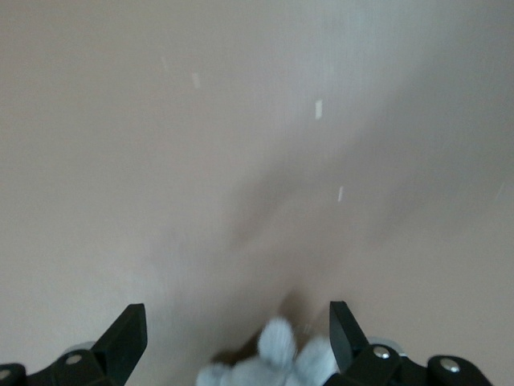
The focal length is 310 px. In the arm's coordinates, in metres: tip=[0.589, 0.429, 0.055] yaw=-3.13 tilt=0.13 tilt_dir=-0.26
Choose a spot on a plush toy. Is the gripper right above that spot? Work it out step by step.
Plush toy: pixel (277, 366)
Where the gripper would land: (251, 274)
Error right in the image ~ 0.019 m
Error up in the image ~ -0.045 m
Image right, in the arm's axes = (cos(yaw), sin(yaw)) = (cos(-3.13), sin(-3.13)) = (-1.000, -0.012)
Image up, in the arm's axes = (-sin(yaw), cos(yaw)) = (0.012, -1.000)
Move = error right * image right + error up * image up = 0.019 * (-1.000, -0.012) + (-0.045) * (0.012, -1.000) = (-0.020, 0.045) m
Goal = tip + move = (0.589, 0.429) + (-0.020, 0.045) = (0.569, 0.474) m
Distance to move = sqrt((-0.020)**2 + 0.045**2) = 0.049 m
Lined up (within 0.02 m)? 0.049 >= 0.02, so no
